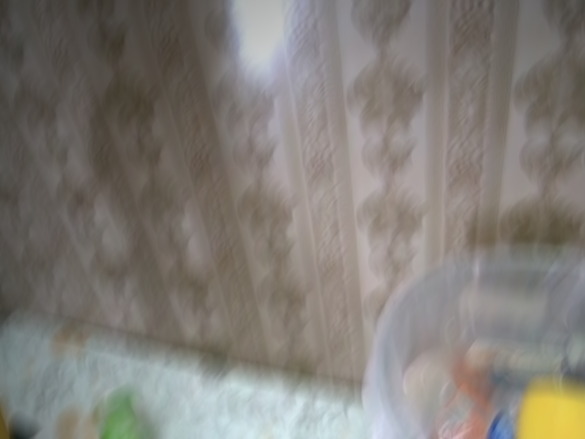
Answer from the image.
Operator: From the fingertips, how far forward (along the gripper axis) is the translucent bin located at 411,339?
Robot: ~0.296 m
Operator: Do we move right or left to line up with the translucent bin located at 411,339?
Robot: right
